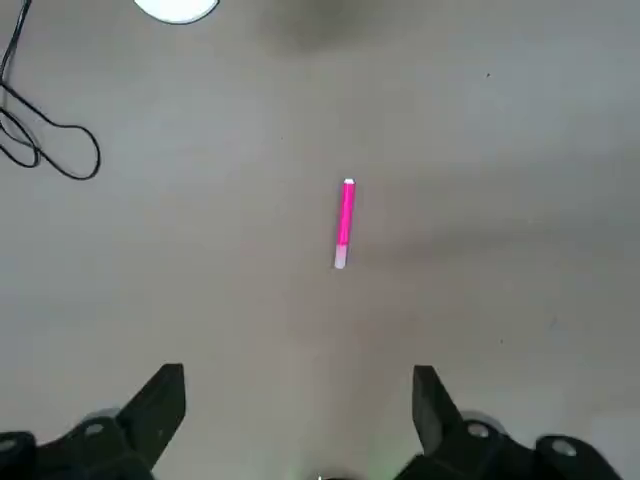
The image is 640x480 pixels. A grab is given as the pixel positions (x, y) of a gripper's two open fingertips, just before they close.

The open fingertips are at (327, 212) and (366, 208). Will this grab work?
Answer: Yes

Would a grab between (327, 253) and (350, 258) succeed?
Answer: No

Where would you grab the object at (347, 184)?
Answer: [[332, 222], [356, 224]]

